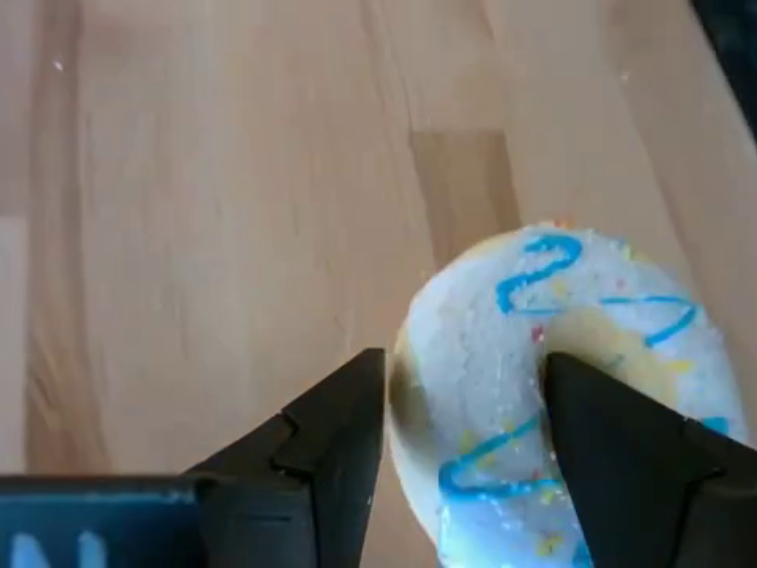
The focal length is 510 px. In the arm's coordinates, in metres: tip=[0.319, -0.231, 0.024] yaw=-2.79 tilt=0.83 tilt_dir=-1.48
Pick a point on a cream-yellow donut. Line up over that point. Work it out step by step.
Cream-yellow donut: at (549, 289)
Where the gripper would land: (476, 378)
Gap right in the image ≈ 0.011 m
Gap up in the image ≈ 0.015 m
Image right, in the arm's axes = (cos(yaw), sin(yaw)) = (cos(-2.79), sin(-2.79)) = (-0.939, -0.344)
Image up, in the arm's axes = (-sin(yaw), cos(yaw)) = (0.344, -0.939)
Move = gap right * image right + gap up * image up = 0.011 * (-0.939, -0.344) + 0.015 * (0.344, -0.939) = (-0.005, -0.018) m
Target = tip + move = (0.319, -0.231) + (-0.005, -0.018) = (0.314, -0.249) m
Distance to move = sqrt((-0.005)^2 + (-0.018)^2) = 0.019 m
Lined up to begin with (within 0.02 m)? 0.019 < 0.02, so yes
